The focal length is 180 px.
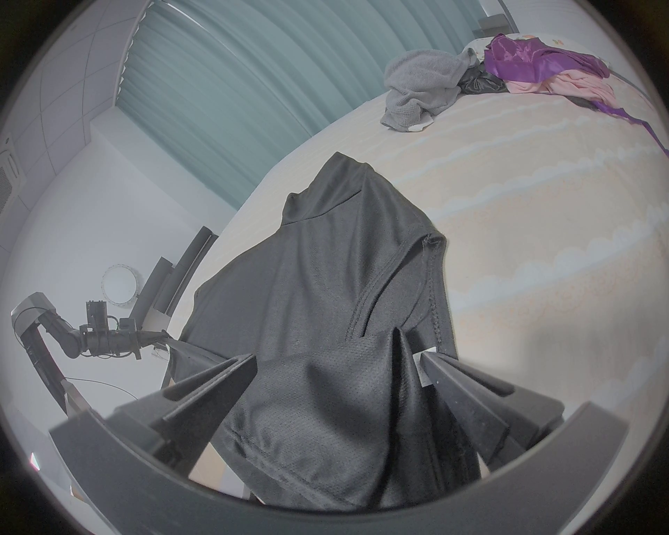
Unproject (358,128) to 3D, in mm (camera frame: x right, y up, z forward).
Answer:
(73, 423, 462)

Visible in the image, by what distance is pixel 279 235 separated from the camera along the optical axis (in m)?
0.292

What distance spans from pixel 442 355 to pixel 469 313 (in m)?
0.030

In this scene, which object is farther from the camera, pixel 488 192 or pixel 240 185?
pixel 240 185

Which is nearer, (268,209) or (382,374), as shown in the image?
(382,374)

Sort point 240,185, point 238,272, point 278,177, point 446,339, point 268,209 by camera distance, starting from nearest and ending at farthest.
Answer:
point 446,339 < point 238,272 < point 268,209 < point 278,177 < point 240,185

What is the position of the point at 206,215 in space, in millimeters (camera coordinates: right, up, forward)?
(-1688, 693, 2032)

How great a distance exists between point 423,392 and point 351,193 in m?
0.218

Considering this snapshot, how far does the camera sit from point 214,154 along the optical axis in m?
1.650

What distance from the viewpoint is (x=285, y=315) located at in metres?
0.172

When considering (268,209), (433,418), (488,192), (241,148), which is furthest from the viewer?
(241,148)

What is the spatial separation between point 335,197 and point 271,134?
1.759 m

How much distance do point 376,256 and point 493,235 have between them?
0.286 ft

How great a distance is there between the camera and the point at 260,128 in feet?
4.488

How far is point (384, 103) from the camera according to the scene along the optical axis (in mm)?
514

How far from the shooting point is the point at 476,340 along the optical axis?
76 mm

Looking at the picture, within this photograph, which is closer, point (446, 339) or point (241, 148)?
point (446, 339)

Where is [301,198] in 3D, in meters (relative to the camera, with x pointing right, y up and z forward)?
(-0.058, 0.124, 0.311)

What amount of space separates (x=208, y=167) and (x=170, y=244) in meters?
1.055

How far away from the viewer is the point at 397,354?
3.42 inches

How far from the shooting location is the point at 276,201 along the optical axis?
1.539 ft

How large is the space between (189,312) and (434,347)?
66.3 centimetres

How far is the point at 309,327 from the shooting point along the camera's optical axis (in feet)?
0.475
